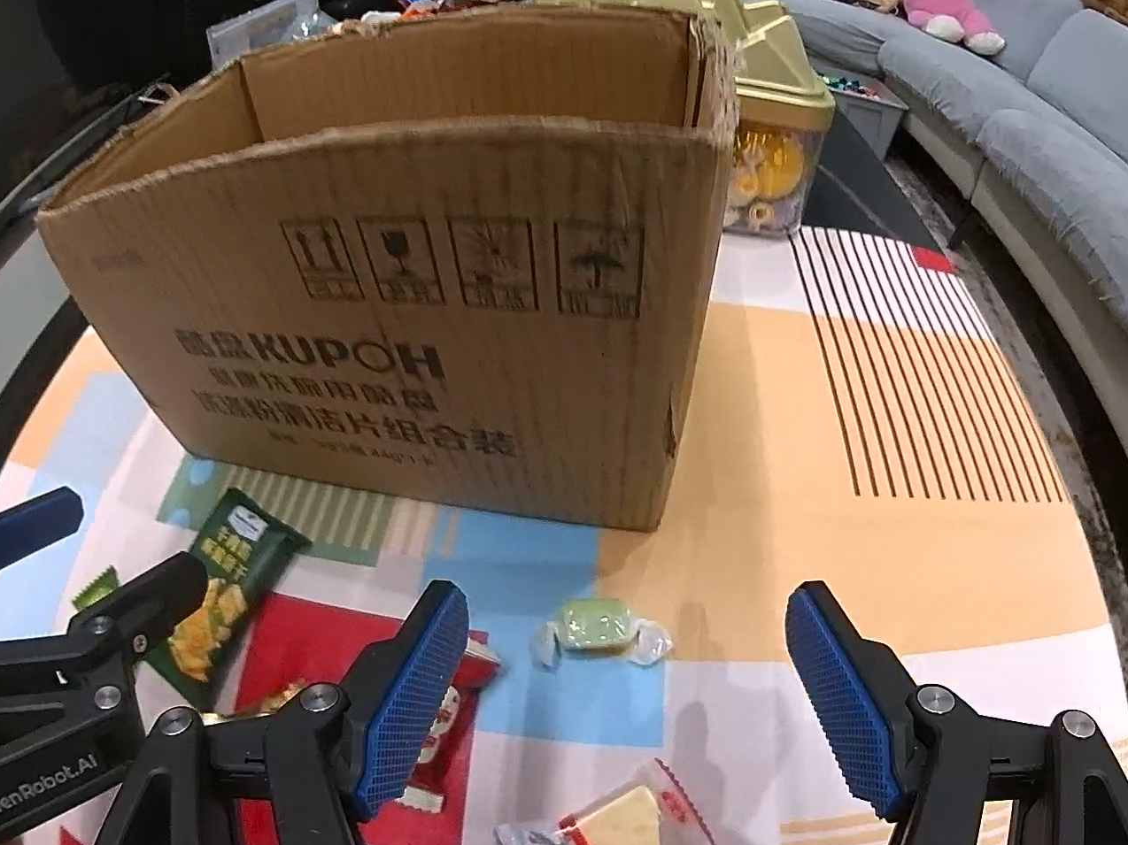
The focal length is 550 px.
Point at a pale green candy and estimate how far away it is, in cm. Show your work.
Pixel: (601, 622)
Opposite edges: (559, 625), (635, 621)
Apparent span = sqrt((635 - 559)^2 + (625 - 621)^2) = 76 px
True span ≈ 2.5 cm
Depth = focal length * true span / apparent span = 550 * 2.5 / 76 = 18.1 cm
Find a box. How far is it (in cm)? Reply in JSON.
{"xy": [420, 258], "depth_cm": 10.4}
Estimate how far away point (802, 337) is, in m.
0.274
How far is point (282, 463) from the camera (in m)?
0.195
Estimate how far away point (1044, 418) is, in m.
0.781
